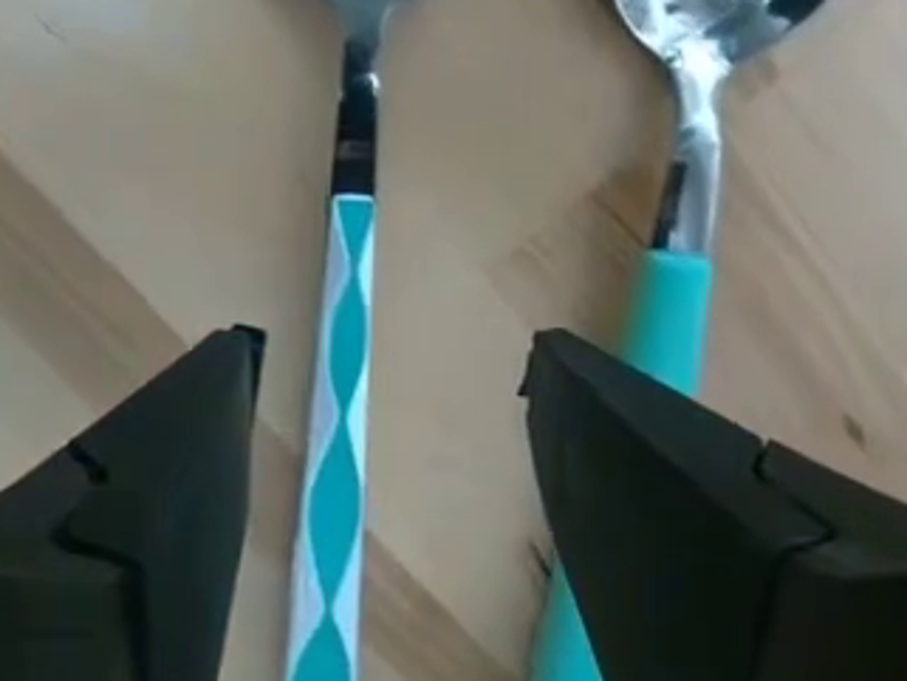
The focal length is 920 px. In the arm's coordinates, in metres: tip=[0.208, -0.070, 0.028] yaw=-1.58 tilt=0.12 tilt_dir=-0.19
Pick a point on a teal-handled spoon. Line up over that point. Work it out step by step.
Teal-handled spoon: at (710, 57)
Where the gripper would land: (386, 278)
Error right in the picture ~ 0.048 m
Error up in the picture ~ 0.036 m
Picture right, in the arm's axes = (cos(yaw), sin(yaw)) = (cos(-1.58), sin(-1.58)) = (-0.009, -1.000)
Picture up, in the arm's axes = (-sin(yaw), cos(yaw)) = (1.000, -0.009)
Move = error right * picture right + error up * picture up = 0.048 * (-0.009, -1.000) + 0.036 * (1.000, -0.009) = (0.036, -0.048) m
New position = tip + move = (0.208, -0.070) + (0.036, -0.048) = (0.244, -0.118) m
Length of the move = sqrt(0.036**2 + (-0.048)**2) = 0.060 m
Lined up already (within 0.02 m)? 0.060 >= 0.02, so no
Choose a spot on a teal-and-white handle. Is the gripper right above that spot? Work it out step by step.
Teal-and-white handle: at (354, 227)
Where the gripper would land: (386, 278)
Error right in the picture ~ -0.005 m
Error up in the picture ~ 0.011 m
Picture right, in the arm's axes = (cos(yaw), sin(yaw)) = (cos(-1.58), sin(-1.58)) = (-0.009, -1.000)
Picture up, in the arm's axes = (-sin(yaw), cos(yaw)) = (1.000, -0.009)
Move = error right * picture right + error up * picture up = -0.005 * (-0.009, -1.000) + 0.011 * (1.000, -0.009) = (0.011, 0.005) m
New position = tip + move = (0.208, -0.070) + (0.011, 0.005) = (0.219, -0.065) m
Length of the move = sqrt(0.011**2 + 0.005**2) = 0.012 m
Lined up (within 0.02 m)? 0.012 < 0.02, so yes
